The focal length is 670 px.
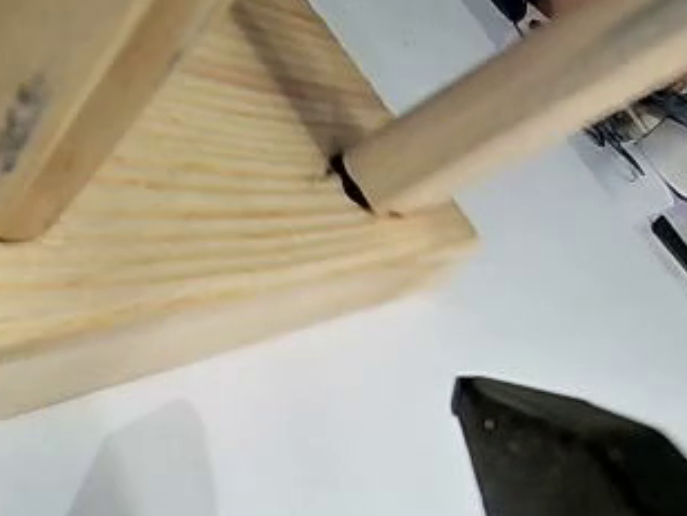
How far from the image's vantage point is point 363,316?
20.4 centimetres

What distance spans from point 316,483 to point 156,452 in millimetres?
39

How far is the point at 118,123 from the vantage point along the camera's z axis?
0.09 metres

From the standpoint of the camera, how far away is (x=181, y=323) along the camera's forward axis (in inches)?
4.80

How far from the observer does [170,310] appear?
0.12 m

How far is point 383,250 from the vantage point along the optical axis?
0.18m

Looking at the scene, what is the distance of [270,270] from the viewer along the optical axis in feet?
0.47

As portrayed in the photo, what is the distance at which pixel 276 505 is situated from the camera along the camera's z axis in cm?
13.1

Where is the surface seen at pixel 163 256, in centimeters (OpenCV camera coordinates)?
(-3.3, 0.0, 12.0)

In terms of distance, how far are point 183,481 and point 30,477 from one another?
2.9 centimetres

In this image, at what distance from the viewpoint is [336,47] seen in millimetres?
253

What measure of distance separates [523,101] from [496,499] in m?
0.10

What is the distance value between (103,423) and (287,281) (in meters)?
0.05

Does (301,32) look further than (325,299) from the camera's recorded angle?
Yes

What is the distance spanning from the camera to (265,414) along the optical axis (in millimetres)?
147

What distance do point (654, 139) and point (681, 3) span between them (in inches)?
34.37

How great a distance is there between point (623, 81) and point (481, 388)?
0.09 meters

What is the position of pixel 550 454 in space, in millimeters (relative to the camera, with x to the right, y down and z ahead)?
(23, 22, 78)

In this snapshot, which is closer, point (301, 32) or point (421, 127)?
point (421, 127)

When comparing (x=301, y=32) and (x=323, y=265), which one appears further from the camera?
(x=301, y=32)

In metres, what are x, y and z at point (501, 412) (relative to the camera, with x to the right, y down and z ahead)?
(0.021, 0.021, 0.091)
